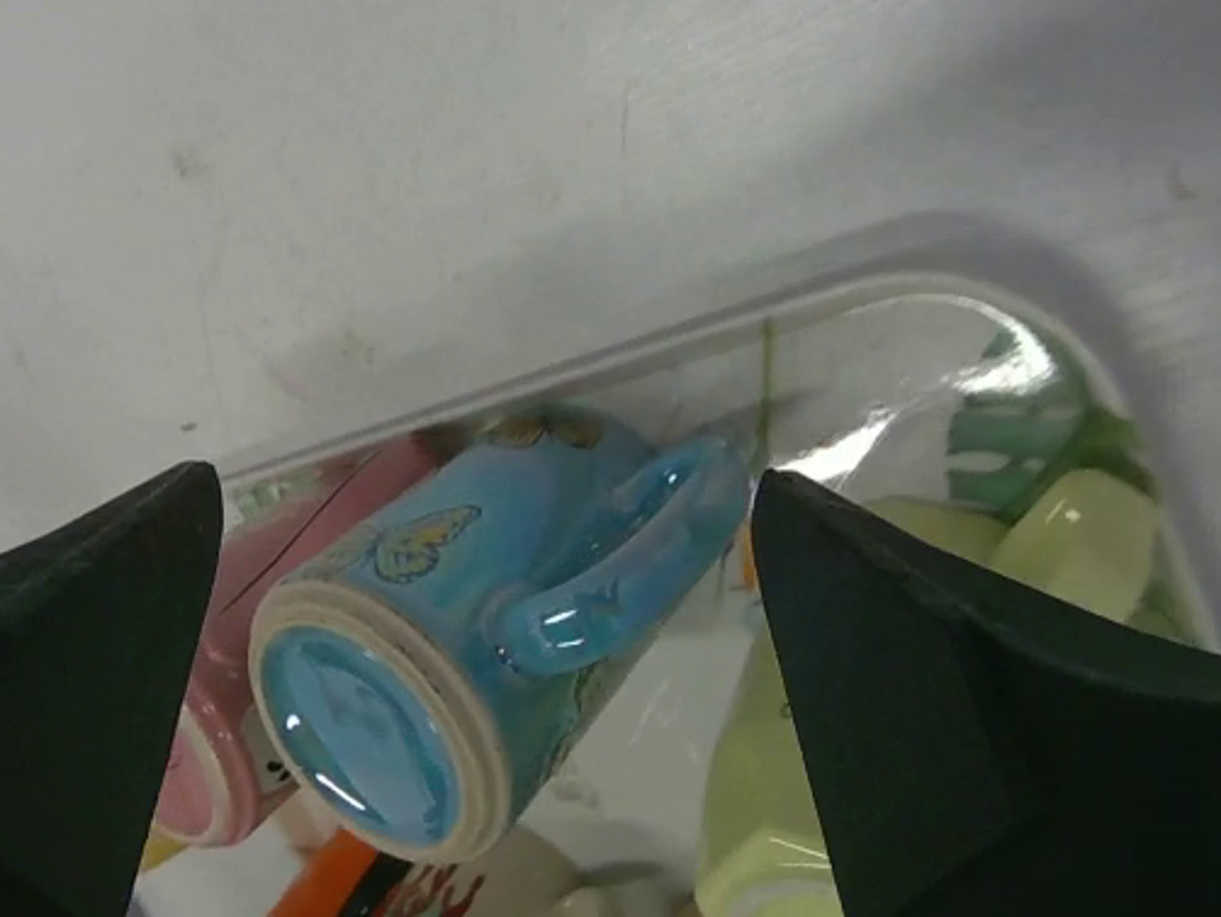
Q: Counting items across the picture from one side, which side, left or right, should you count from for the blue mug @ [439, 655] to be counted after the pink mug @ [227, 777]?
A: Left.
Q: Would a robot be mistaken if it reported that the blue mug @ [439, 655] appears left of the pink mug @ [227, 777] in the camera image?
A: Yes.
